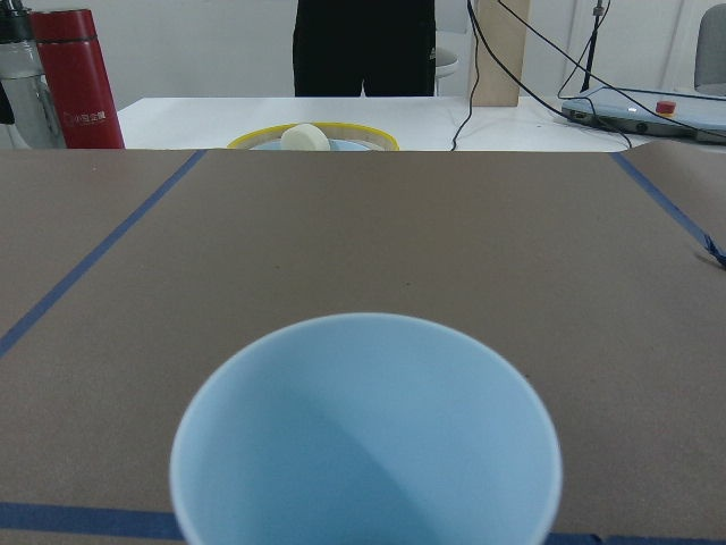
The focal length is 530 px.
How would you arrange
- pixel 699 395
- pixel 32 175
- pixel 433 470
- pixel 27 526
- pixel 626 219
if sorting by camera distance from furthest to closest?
pixel 32 175 > pixel 626 219 > pixel 699 395 > pixel 27 526 > pixel 433 470

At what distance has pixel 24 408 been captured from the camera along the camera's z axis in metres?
0.23

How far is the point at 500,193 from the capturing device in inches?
16.61

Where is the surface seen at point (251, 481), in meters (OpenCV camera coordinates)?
(-0.027, 0.050, 0.128)

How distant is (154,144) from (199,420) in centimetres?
86.7

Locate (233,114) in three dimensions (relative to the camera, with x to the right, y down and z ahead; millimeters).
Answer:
(-259, -321, 1049)

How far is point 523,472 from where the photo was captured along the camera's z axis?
11.5cm

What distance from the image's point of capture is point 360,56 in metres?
1.39

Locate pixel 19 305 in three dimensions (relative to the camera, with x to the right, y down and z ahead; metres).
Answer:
(-0.191, 0.017, 0.293)

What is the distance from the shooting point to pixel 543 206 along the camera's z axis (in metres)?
0.40

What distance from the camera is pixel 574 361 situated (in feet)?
0.81

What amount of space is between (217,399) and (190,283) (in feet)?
0.67

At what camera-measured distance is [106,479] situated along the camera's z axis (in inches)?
7.62

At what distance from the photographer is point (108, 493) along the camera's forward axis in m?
0.19

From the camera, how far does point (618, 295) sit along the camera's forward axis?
293mm

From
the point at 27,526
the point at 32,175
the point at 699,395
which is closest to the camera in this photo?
the point at 27,526

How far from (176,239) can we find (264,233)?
60 millimetres

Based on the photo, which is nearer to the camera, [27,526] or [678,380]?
[27,526]

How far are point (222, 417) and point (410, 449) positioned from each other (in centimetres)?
5.6

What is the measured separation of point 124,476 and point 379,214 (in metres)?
0.25

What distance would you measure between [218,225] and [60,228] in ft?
0.37

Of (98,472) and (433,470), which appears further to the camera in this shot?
(98,472)

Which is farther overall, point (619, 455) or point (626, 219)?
point (626, 219)
